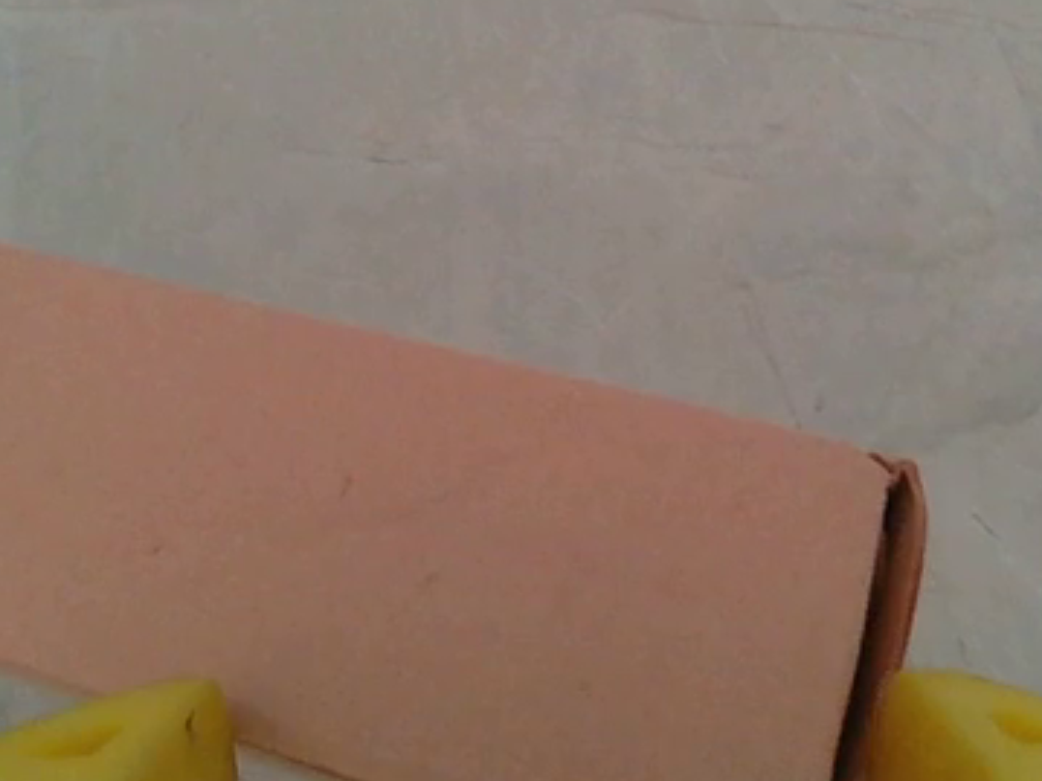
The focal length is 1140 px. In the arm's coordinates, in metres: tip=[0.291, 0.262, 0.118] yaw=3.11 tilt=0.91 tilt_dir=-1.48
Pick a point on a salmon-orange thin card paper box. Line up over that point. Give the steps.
Salmon-orange thin card paper box: at (587, 619)
Where the gripper would land: (562, 739)
Offset right in the image ≈ 0.002 m
Offset up in the image ≈ 0.010 m
Image right, in the arm's axes = (cos(yaw), sin(yaw)) = (cos(3.11), sin(3.11)) = (-1.000, 0.032)
Image up, in the arm's axes = (-sin(yaw), cos(yaw)) = (-0.032, -1.000)
Move = offset right × image right + offset up × image up = 0.002 × (-1.000, 0.032) + 0.010 × (-0.032, -1.000) = (-0.002, -0.010) m
Target = tip + move = (0.291, 0.262) + (-0.002, -0.010) = (0.289, 0.252) m
Length of the move = √((-0.002)² + (-0.010)²) = 0.010 m
Already lined up (within 0.02 m)? 0.010 < 0.02, so yes
